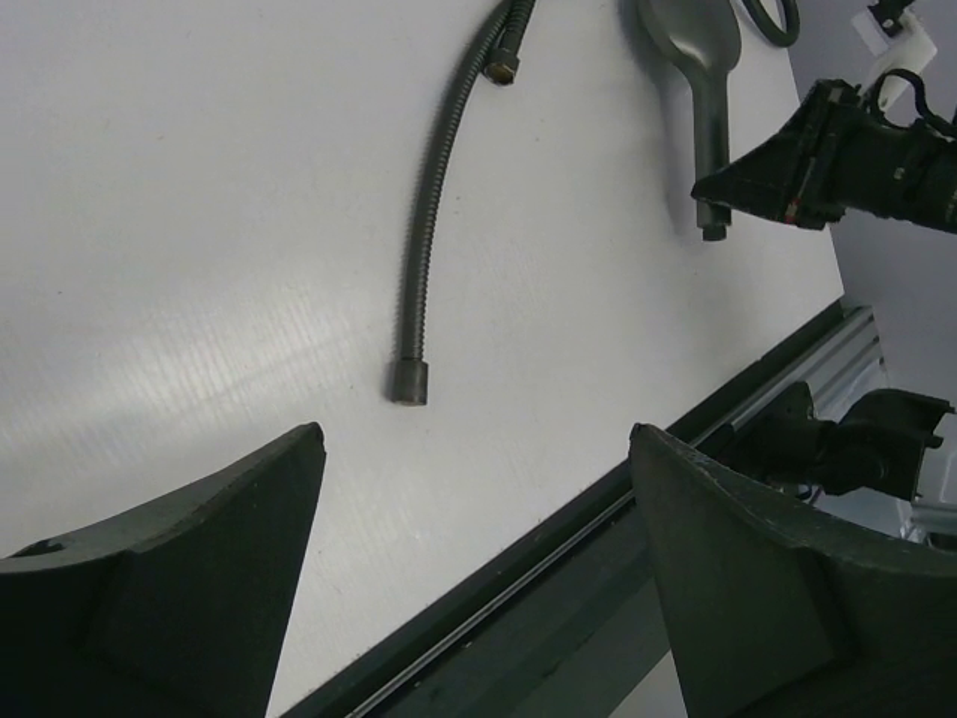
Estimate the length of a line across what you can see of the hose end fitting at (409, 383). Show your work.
True span: about 2.7 cm
Opposite edges: (409, 359), (409, 406)
Apparent span = 406 - 359 = 47 px
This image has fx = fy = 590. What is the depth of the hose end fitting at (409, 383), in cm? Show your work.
Distance = focal length * true span / apparent span = 590 * 2.7 / 47 = 33.9 cm
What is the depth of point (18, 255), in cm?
25.5
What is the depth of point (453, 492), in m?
0.377
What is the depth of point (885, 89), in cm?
39.4
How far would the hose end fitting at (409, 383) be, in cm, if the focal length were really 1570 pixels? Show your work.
Distance = focal length * true span / apparent span = 1570 * 2.7 / 47 = 90.2 cm
